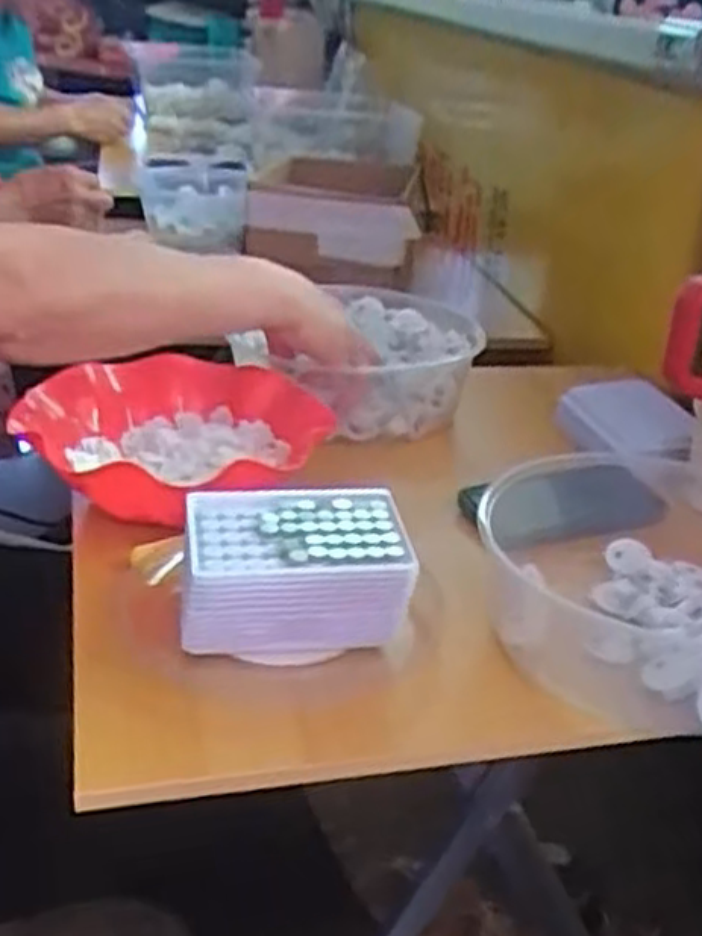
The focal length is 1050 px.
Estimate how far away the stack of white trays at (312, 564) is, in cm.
64.3
